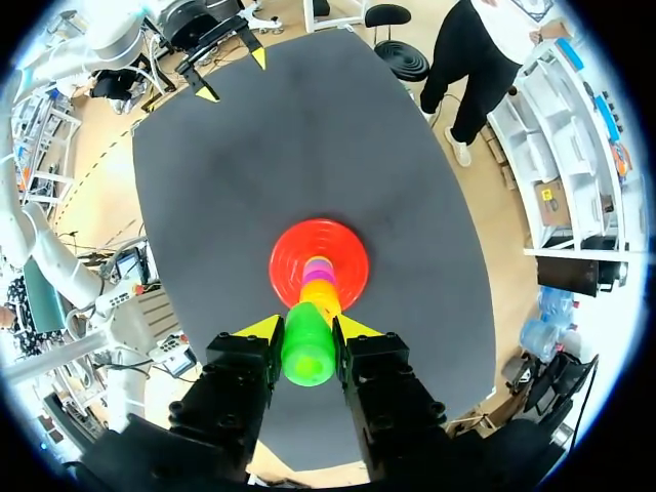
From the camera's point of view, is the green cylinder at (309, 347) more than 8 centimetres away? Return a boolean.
true
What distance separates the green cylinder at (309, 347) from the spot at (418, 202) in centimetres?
about 35.8 centimetres
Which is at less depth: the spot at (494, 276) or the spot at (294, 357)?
the spot at (294, 357)
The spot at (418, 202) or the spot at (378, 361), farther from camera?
the spot at (418, 202)
